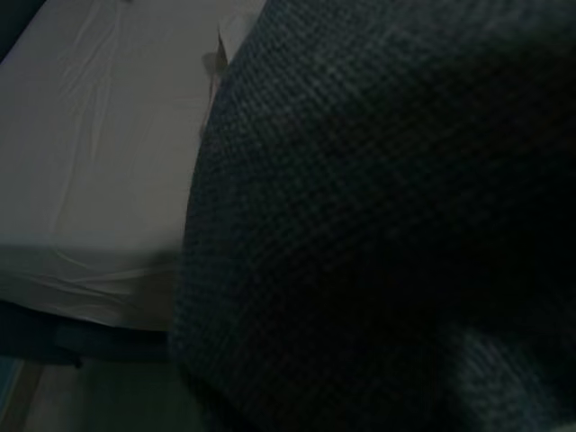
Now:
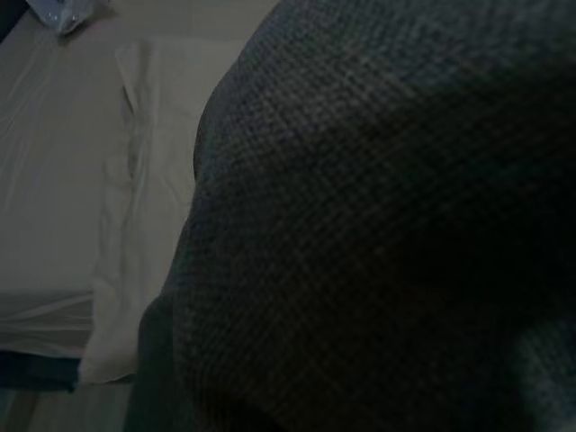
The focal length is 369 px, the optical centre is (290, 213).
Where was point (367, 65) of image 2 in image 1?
moved
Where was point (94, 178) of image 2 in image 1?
[175, 151]
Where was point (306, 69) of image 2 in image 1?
moved
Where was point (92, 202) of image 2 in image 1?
[174, 174]
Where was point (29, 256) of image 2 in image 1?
[112, 220]
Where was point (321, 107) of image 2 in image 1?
moved
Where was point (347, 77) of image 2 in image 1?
moved
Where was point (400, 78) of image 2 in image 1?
moved
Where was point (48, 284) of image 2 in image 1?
[132, 251]
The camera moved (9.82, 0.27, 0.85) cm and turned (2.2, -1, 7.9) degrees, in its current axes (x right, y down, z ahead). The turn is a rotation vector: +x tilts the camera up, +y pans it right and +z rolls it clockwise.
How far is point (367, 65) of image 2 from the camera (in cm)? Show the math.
Match in image 1: it moved, so can't triangulate
Depth by eye ≈ 6.5 cm
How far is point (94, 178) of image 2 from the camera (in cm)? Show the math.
Match in image 1: (175, 151)
Lens distortion: small
Without the rotation = (175, 151) rotated by (-2.2, 1, -7.9) degrees = (176, 181)
Parallax in x = 176 - 94 = 82 px
Pixels from centre = 176 - 290 = -114 px
Depth = (focal length · move right - pixels from centre · move ahead) / parallax = (369 · 9.82 - (-114) · 0.85) / 82 = (3623.58 - (-96.9)) / 82 = 3720.48 / 82 = 45.4 cm
